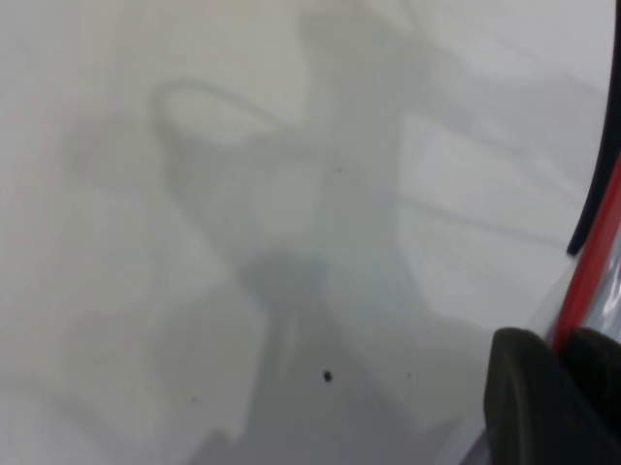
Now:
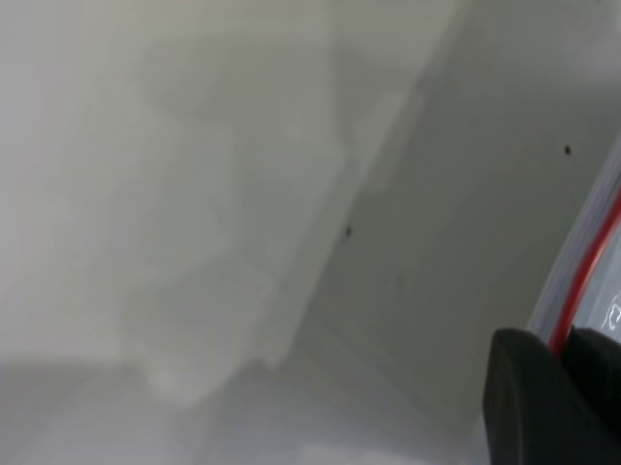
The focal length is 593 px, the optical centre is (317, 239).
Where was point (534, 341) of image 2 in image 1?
on the gripper
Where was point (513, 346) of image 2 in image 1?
on the gripper
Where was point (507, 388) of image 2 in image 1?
on the gripper
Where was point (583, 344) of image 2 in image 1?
on the gripper
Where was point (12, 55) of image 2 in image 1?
out of view
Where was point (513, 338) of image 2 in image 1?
on the gripper
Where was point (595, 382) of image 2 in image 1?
on the gripper
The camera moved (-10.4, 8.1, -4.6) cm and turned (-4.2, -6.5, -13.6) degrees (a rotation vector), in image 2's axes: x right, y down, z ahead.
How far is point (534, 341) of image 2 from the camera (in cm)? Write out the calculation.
In image 1: it moves with the camera, so can't triangulate
Depth by eye ~ 11.9 cm
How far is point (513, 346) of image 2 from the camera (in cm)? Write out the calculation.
In image 1: it moves with the camera, so can't triangulate
Depth by eye ~ 12.1 cm
